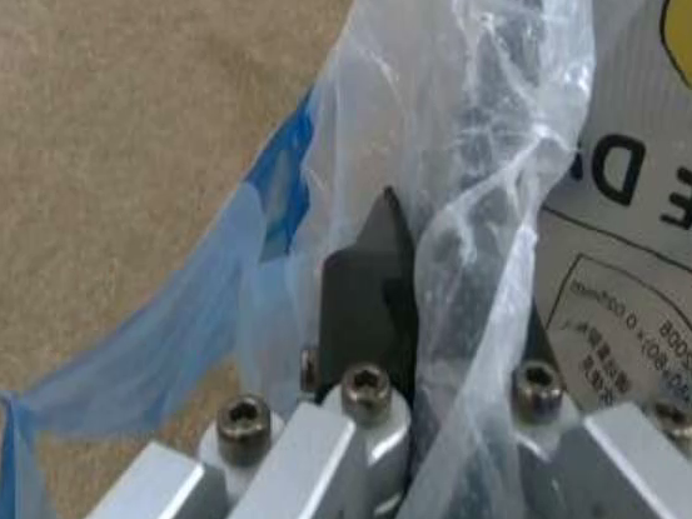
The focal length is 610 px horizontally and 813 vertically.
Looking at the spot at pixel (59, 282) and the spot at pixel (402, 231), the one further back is the spot at pixel (59, 282).
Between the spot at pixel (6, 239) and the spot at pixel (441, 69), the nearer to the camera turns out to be the spot at pixel (441, 69).
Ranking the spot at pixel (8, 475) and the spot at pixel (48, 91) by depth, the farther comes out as the spot at pixel (48, 91).
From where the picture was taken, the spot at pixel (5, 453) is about 350 millimetres away.
